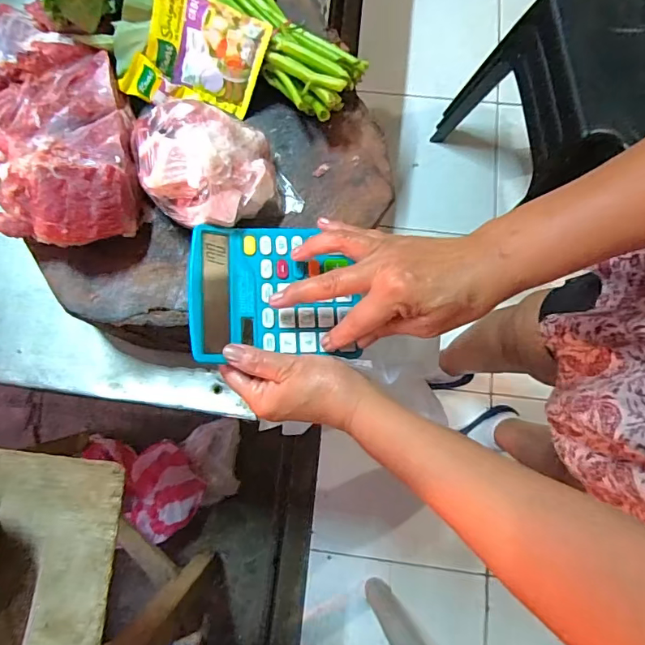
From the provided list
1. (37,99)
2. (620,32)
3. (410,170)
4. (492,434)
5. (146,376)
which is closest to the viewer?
(37,99)

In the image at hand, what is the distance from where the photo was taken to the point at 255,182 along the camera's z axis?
0.399 metres

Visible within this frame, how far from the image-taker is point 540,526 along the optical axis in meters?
0.291

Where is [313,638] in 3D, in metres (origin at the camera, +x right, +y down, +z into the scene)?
(-0.024, 0.667, 1.060)

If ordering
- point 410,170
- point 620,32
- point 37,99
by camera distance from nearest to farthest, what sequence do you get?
point 37,99, point 620,32, point 410,170

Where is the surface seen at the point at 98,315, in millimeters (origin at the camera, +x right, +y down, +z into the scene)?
(-205, -7, 419)

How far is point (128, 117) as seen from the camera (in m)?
0.427

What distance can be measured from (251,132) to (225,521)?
100.6 cm

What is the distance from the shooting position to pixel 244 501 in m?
1.189

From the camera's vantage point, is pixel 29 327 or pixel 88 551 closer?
pixel 88 551

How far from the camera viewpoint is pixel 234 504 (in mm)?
1182

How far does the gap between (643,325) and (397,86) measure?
141.9cm

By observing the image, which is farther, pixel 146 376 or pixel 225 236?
pixel 146 376

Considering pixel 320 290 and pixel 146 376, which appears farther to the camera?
pixel 146 376

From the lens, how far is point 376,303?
1.155 ft

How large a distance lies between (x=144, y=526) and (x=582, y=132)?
1.122 meters

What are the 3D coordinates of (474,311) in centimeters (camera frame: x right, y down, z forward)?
(10.8, -0.9, 35.7)

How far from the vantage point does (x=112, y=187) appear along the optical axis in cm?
38.6

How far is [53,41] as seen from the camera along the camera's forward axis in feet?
1.350

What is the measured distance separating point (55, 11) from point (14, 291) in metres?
0.302

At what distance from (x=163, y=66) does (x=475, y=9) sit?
1.250 m

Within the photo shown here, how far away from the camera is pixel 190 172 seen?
1.223 ft

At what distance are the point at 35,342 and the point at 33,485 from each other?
0.225 meters
